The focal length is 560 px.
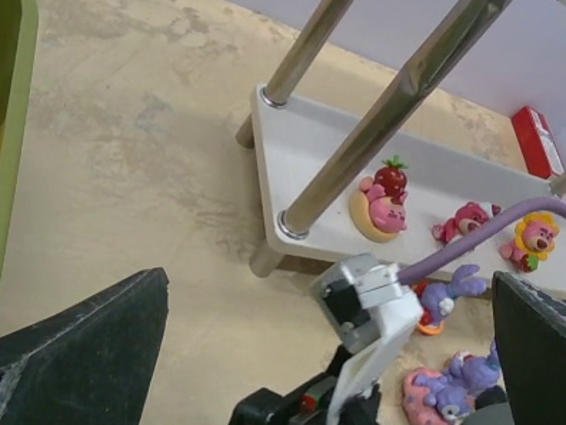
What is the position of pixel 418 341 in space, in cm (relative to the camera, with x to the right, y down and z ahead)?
(13.8, 13.1, 56.0)

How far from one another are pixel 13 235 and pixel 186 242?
0.131 metres

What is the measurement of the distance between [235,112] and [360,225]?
21.6cm

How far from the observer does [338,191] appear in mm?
436

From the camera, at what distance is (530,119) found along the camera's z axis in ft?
3.215

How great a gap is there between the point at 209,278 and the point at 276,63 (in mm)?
357

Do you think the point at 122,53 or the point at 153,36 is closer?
the point at 122,53

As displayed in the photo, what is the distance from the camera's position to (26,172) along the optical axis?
0.468m

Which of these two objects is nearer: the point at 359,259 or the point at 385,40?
the point at 359,259

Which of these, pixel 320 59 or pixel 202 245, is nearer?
pixel 202 245

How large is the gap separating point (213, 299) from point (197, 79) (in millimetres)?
275

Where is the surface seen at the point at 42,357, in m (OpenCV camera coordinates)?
(-0.038, 0.023, 0.096)

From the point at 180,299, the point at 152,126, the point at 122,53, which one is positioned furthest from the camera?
the point at 122,53

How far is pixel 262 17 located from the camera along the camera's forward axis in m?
0.788

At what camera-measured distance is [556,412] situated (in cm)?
9.7

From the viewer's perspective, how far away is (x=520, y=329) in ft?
0.381

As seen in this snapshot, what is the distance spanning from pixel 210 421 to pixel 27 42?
277mm

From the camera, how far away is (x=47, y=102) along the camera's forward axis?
0.520m

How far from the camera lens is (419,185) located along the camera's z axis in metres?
0.609

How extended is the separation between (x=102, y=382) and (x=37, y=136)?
0.425 metres

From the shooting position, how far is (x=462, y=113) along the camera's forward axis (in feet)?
3.043

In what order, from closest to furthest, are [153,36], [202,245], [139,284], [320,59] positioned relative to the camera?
[139,284] → [202,245] → [153,36] → [320,59]

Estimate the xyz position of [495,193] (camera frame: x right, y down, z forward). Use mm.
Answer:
(269, -23, 678)
